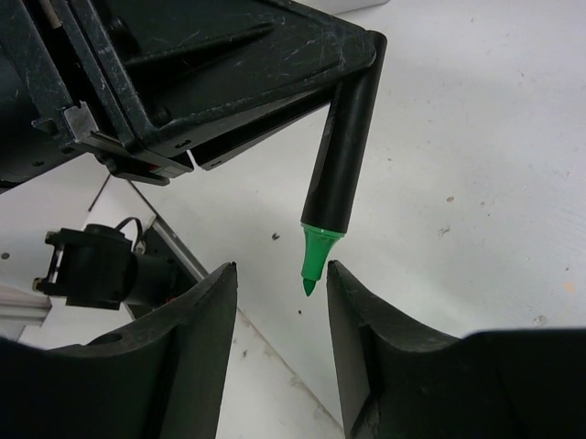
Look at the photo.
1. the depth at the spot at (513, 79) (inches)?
11.5
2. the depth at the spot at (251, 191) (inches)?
17.1
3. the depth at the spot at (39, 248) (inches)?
13.8
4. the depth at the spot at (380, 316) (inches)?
3.4
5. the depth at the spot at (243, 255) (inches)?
16.3
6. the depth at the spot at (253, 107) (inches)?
4.5
